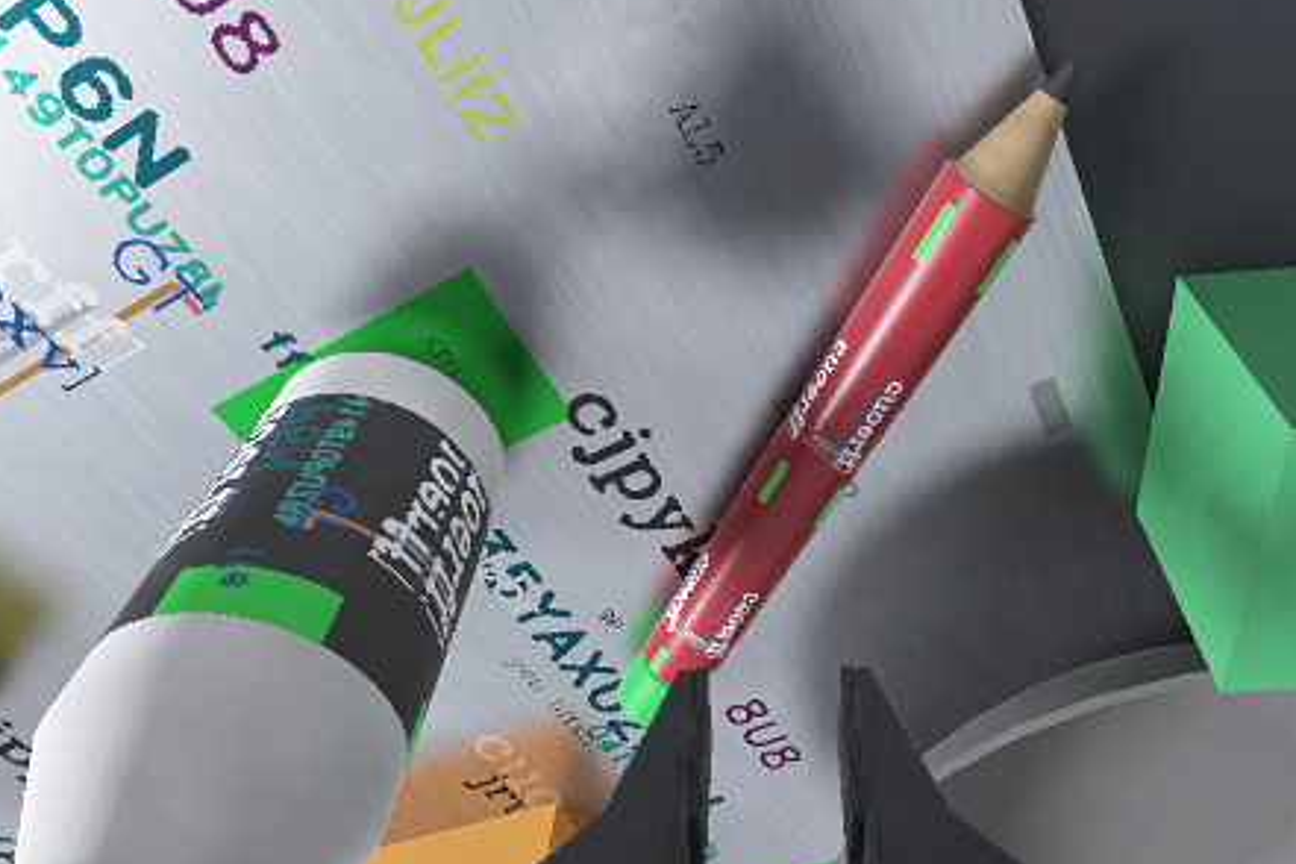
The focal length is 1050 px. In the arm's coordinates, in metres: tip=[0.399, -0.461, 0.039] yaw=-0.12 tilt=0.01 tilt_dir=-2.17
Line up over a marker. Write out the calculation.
Marker: pixel (856, 392)
Where the gripper would land: (772, 407)
Offset right in the image ≈ 0.014 m
Offset up in the image ≈ 0.012 m
Image right, in the arm's axes = (cos(yaw), sin(yaw)) = (cos(-0.12), sin(-0.12)) = (0.993, -0.120)
Image up, in the arm's axes = (-sin(yaw), cos(yaw)) = (0.120, 0.993)
Move = offset right × image right + offset up × image up = 0.014 × (0.993, -0.120) + 0.012 × (0.120, 0.993) = (0.015, 0.010) m
New position = tip + move = (0.399, -0.461) + (0.015, 0.010) = (0.414, -0.451) m
Length of the move = √(0.015² + 0.010²) = 0.018 m
Lined up already (within 0.02 m)? 0.018 < 0.02, so yes
